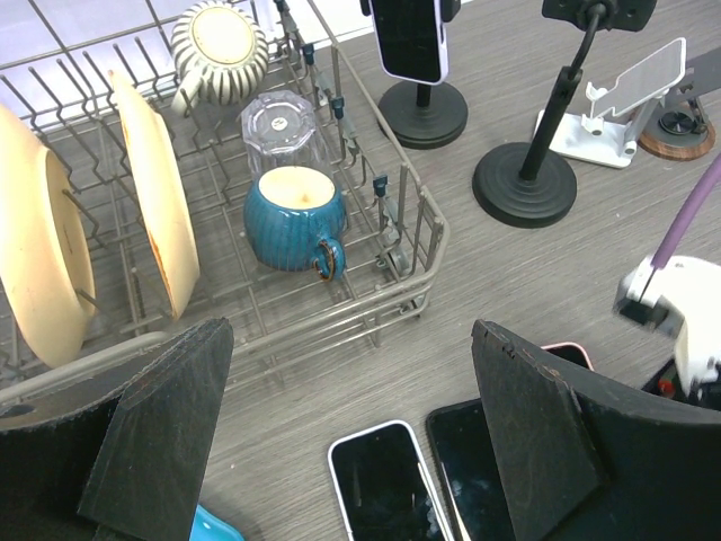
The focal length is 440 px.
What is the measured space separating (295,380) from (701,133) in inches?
20.87

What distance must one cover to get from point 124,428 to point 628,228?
1.675 ft

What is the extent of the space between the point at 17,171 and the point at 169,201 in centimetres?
9.3

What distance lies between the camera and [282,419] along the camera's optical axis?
390mm

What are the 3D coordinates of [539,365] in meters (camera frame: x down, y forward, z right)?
(0.020, 0.097, 0.039)

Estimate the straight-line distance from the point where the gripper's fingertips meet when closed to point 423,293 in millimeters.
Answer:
150

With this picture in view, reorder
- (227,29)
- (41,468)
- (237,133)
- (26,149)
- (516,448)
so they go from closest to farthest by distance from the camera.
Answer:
1. (41,468)
2. (516,448)
3. (26,149)
4. (227,29)
5. (237,133)

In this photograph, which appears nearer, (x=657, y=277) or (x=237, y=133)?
(x=657, y=277)

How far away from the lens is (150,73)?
57.1 centimetres

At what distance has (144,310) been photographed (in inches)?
17.23

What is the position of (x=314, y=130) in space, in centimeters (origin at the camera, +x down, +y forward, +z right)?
(-12.4, 38.4, -4.1)

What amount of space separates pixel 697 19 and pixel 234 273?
720 millimetres

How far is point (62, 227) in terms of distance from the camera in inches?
12.82

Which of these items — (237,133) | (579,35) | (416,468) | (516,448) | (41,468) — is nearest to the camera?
(41,468)

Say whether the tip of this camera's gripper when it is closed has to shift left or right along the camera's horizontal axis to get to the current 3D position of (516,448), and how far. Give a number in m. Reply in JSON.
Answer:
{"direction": "right", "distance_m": 0.041}

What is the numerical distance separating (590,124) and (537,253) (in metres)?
0.152

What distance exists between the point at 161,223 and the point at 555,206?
0.381m

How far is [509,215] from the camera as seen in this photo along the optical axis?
46.5cm

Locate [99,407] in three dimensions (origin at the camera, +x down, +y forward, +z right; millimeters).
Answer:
(22, 73, -43)

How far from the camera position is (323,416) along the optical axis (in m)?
0.389

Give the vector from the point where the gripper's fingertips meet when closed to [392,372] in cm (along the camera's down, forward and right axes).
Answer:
(7.3, 25.6, 3.2)

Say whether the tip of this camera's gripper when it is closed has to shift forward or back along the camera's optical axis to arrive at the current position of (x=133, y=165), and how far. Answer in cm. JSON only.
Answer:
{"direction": "forward", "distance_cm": 11.7}

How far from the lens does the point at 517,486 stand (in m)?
0.108

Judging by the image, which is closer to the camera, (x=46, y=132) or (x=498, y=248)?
(x=498, y=248)

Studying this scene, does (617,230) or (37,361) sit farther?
(617,230)

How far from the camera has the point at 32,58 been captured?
505 mm

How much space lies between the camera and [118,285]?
451 mm
